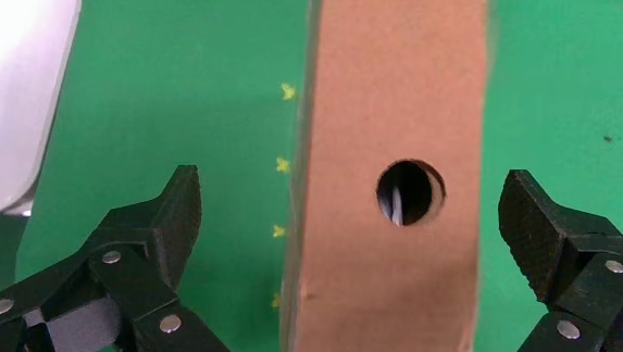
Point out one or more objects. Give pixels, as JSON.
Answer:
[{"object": "cardboard box", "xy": [393, 85]}]

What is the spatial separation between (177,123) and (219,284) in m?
0.127

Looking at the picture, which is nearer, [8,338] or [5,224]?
[8,338]

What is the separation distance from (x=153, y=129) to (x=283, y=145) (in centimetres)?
10.0

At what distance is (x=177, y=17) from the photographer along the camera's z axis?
0.375 meters

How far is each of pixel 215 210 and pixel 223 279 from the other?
5.2 cm

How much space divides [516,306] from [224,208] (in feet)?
0.770

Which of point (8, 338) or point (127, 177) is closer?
point (8, 338)

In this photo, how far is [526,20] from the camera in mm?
375

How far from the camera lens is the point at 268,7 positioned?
376 millimetres

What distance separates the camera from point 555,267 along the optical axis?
0.384 ft

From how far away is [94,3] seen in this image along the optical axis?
37.6 cm

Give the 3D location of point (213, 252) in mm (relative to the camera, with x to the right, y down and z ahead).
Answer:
(-74, 58, 363)

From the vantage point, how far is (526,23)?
37.5 cm

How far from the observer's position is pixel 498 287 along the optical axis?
35.8cm

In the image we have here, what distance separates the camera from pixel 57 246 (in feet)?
1.175

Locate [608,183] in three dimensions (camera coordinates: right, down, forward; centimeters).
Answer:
(23.0, 0.6, 36.0)
